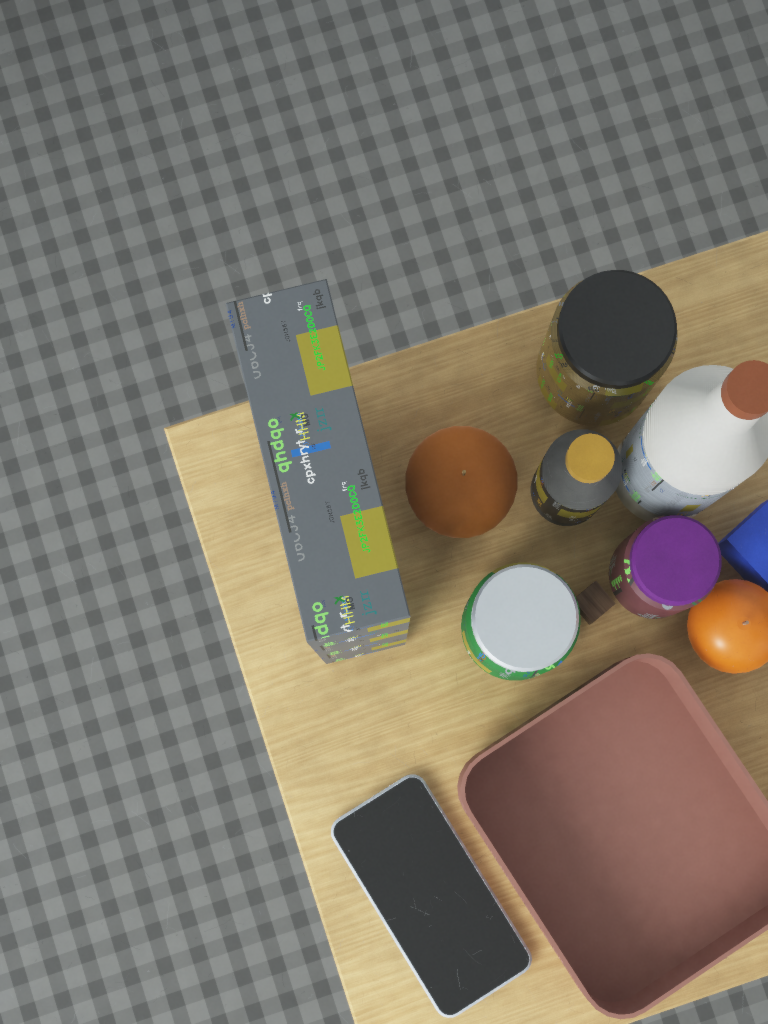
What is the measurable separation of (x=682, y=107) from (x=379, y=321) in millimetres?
486

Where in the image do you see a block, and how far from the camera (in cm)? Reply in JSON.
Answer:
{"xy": [594, 602], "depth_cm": 118.0}

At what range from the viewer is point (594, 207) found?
2168 millimetres

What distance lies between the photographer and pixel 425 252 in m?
2.161

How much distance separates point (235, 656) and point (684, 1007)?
0.694 metres

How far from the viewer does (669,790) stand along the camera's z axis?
1.181m

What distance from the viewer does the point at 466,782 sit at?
3.877 ft

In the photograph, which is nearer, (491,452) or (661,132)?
(491,452)

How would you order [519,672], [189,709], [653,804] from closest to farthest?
[519,672] → [653,804] → [189,709]

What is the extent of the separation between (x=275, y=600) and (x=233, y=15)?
123.7 cm

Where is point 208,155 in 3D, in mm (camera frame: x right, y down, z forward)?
(-228, -462, 2179)

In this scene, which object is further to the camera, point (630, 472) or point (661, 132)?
point (661, 132)

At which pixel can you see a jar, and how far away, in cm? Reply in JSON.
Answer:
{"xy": [606, 347], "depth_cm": 108.8}

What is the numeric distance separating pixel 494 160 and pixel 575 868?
4.022 ft

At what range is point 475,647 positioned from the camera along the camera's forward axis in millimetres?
1112

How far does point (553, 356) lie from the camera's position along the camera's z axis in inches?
43.92

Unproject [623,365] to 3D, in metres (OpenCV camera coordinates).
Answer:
(0.155, -0.095, 1.087)

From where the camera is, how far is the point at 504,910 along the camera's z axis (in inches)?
45.92

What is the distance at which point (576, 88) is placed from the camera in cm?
218.9
